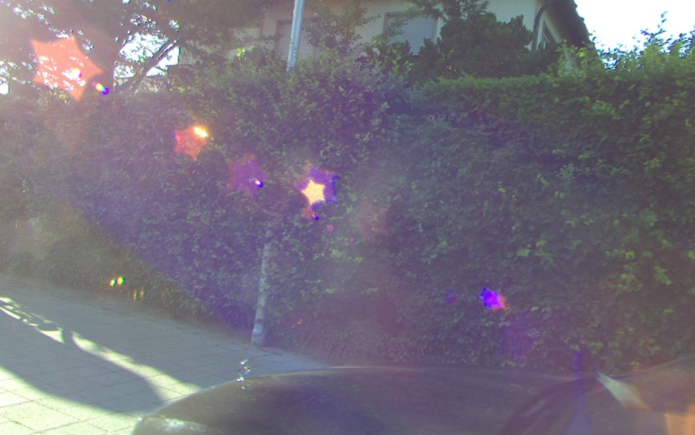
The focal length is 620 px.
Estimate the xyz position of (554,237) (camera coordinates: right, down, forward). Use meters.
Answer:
(1.77, 0.16, 5.20)

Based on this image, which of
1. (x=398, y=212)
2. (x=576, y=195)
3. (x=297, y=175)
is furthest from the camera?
(x=297, y=175)

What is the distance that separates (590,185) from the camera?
16.7ft

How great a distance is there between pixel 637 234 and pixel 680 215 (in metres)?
0.34

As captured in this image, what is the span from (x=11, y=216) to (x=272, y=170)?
5.28 meters

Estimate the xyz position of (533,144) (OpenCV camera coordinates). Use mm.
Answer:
(1633, -612, 5392)

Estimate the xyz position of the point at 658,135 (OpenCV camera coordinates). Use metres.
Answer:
(2.43, -0.61, 4.77)

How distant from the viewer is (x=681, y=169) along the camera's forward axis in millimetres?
4663

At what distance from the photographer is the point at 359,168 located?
658 centimetres

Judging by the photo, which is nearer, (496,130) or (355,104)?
(496,130)

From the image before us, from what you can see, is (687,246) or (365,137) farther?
(365,137)

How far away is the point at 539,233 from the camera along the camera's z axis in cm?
530

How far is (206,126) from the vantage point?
24.7 ft

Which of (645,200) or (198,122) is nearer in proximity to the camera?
(645,200)

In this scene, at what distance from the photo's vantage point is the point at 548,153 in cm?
527

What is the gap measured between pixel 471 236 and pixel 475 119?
1148mm

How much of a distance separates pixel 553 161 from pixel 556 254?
81 centimetres

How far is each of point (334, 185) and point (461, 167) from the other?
141 centimetres

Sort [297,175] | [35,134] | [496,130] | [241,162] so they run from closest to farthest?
[496,130] → [297,175] → [241,162] → [35,134]

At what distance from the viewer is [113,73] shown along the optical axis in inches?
463

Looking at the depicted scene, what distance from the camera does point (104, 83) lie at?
47.3ft

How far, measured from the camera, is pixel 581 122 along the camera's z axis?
5.17 meters

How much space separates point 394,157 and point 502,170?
1242 mm
